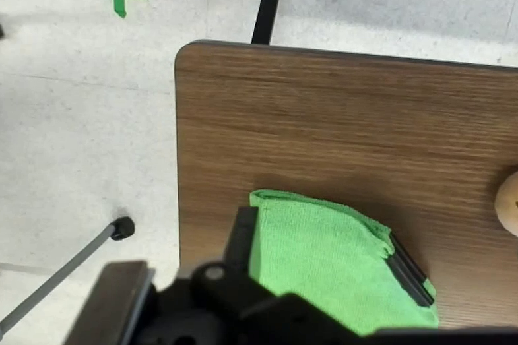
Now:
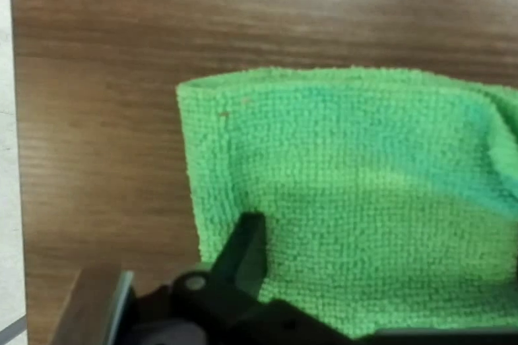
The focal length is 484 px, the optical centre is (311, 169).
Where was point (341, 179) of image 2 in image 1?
[310, 276]
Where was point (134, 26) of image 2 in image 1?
[229, 214]
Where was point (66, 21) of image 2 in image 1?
[201, 210]
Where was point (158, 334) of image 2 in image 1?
on the gripper
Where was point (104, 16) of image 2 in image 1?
[217, 209]
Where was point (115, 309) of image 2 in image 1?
on the gripper
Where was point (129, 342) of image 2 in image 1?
on the gripper
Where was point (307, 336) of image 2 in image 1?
on the gripper
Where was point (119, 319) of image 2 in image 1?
on the gripper
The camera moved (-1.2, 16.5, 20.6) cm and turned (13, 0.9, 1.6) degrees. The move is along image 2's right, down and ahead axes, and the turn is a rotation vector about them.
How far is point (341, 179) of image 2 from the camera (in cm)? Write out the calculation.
Match in image 1: (310, 276)
Lens distortion: small
Corrected for the turn = (310, 276) rotated by (-13, -0.9, -1.6) degrees = (307, 400)
Shift in y = 400 − 179 = 221 px
Pixels from centre = 400 − 169 = 231 px
Depth = (focal length × move down − pixels from centre × move ahead) ÷ shift = (484 × 16.5 − 231 × 20.6) ÷ 221 = (7986 − 4758.6) ÷ 221 = 3227.4 ÷ 221 = 14.6 cm
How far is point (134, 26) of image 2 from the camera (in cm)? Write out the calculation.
Match in image 1: (229, 214)
Lens distortion: small
Corrected for the turn = (229, 214) rotated by (-13, -0.9, -1.6) degrees = (220, 332)
Shift in y = 332 − 26 = 306 px
Pixels from centre = 332 − 169 = 163 px
Depth = (focal length × move down − pixels from centre × move ahead) ÷ shift = (484 × 16.5 − 163 × 20.6) ÷ 306 = (7986 − 3357.8) ÷ 306 = 4628.2 ÷ 306 = 15.1 cm
